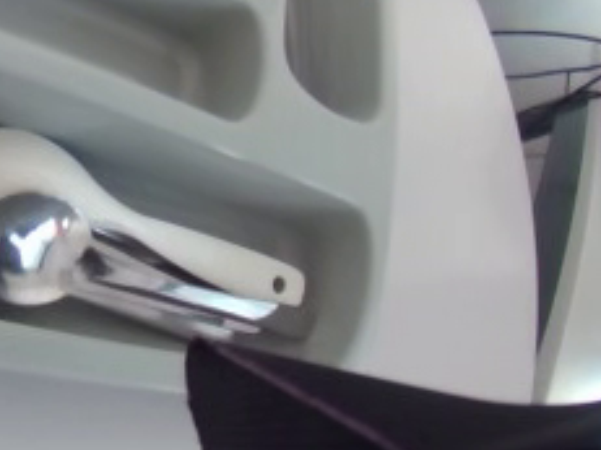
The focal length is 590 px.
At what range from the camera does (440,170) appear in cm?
34.3

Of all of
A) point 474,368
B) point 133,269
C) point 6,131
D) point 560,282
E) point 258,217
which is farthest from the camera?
point 560,282

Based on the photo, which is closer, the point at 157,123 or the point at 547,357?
the point at 157,123

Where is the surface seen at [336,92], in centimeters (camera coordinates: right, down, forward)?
(1.6, -5.1, 22.8)

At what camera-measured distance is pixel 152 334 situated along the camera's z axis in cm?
17.0

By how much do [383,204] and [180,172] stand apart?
8.1 centimetres

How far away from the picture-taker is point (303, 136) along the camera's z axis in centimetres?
19.1

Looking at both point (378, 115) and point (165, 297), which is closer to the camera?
point (165, 297)

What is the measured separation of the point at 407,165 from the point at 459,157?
0.066m

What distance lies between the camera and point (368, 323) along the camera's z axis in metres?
0.211

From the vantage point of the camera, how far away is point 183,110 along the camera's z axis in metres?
0.156

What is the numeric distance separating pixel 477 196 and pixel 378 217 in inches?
7.21

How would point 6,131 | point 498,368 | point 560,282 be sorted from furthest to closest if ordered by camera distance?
point 560,282 → point 498,368 → point 6,131

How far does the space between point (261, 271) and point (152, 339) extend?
0.172 ft

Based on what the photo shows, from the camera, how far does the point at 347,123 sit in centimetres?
20.8

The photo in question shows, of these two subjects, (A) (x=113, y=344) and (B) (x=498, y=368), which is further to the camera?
(B) (x=498, y=368)

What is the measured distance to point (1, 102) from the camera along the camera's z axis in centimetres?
13.1

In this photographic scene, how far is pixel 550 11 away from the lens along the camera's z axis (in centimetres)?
89.9

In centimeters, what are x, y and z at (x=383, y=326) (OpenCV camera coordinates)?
(4.1, 4.7, 27.9)

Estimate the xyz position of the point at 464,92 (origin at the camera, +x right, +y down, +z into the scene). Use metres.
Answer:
(0.118, -0.086, 0.393)

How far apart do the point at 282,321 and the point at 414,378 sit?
0.116 metres

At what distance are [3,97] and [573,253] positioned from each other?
58.0 cm

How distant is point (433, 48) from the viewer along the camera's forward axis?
0.372m
